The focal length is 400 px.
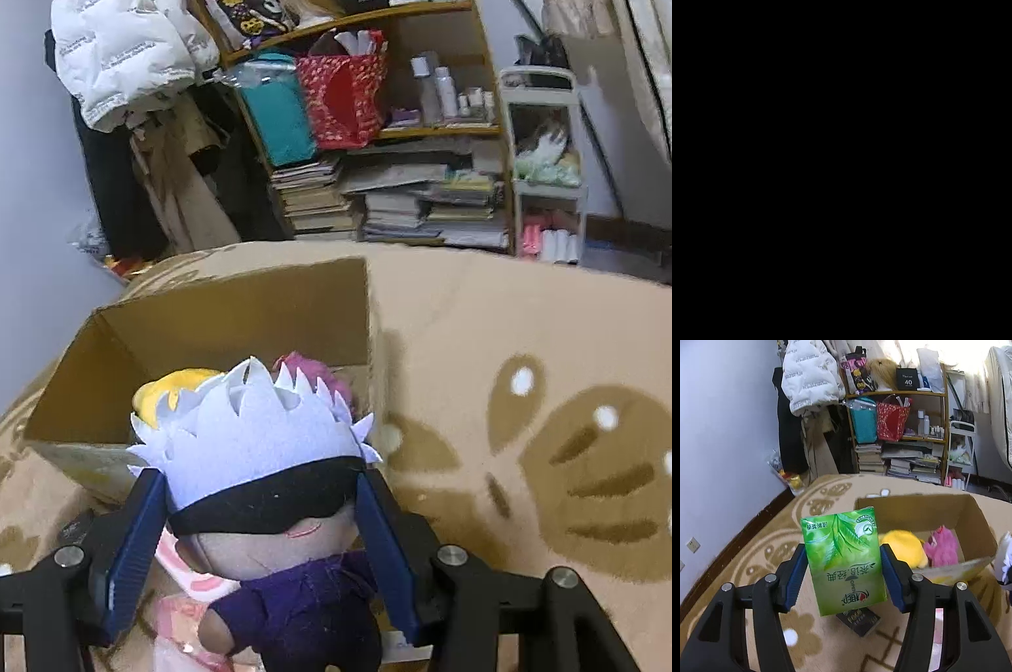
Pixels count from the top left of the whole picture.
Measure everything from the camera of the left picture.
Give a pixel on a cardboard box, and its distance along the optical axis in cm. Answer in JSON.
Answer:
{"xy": [237, 313], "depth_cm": 31.6}

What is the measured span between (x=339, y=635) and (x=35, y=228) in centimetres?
141.2

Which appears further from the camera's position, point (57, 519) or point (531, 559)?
point (57, 519)

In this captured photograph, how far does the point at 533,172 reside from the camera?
85.2 cm

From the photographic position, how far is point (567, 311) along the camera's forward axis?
1.179ft

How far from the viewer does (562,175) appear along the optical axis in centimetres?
81.8

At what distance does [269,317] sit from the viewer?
0.317 m

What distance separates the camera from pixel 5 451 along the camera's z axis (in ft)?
1.286

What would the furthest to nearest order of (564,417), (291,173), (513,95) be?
1. (291,173)
2. (513,95)
3. (564,417)

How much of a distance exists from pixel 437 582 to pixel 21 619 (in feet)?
0.275

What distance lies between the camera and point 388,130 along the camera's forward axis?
3.155 feet

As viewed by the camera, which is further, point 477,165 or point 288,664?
point 477,165

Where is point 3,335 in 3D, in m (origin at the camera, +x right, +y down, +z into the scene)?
(-1.049, -0.030, 0.970)

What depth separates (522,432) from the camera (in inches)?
10.77

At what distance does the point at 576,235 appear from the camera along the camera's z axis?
0.973m

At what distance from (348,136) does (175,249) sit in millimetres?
664

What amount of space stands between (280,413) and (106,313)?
0.921ft

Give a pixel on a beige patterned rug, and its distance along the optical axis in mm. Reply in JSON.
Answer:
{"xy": [557, 346], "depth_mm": 327}

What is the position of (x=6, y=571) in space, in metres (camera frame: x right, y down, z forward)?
(-0.314, 0.230, 0.246)
